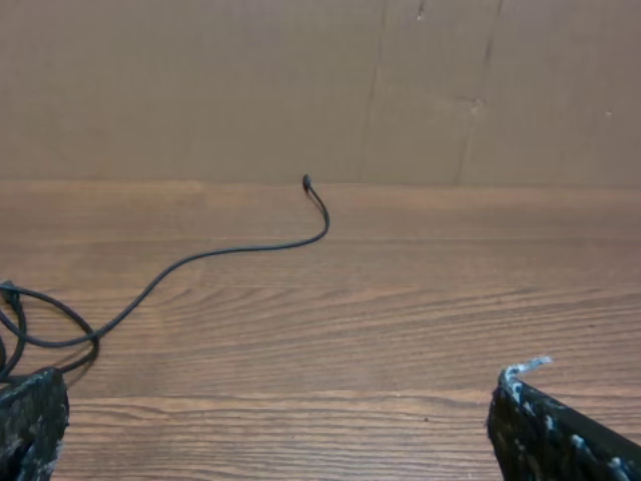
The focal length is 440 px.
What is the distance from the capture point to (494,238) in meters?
0.52

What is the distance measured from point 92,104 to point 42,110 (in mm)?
66

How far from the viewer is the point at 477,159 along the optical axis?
2.122 ft

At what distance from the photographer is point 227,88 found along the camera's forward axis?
547 millimetres

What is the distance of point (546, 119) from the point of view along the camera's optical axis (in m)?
0.63

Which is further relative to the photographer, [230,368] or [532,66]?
[532,66]

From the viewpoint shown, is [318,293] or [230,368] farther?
[318,293]

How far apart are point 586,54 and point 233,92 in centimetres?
46.5

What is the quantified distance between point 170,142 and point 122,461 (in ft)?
1.40

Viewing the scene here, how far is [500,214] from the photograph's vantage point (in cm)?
57.4

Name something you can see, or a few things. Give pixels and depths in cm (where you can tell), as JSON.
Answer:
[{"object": "cardboard wall", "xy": [283, 80], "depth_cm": 55.3}, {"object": "long strand", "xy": [245, 247]}]

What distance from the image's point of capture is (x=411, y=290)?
41.6 centimetres

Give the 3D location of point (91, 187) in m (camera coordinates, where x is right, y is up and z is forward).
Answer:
(-0.307, 0.071, 0.557)

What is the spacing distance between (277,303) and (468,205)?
329 millimetres

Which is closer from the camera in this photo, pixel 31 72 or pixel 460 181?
pixel 31 72

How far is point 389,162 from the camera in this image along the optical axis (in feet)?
2.06

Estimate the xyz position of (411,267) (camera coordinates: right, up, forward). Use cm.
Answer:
(9.2, -2.8, 45.1)

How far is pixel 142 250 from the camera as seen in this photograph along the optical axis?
0.44 metres
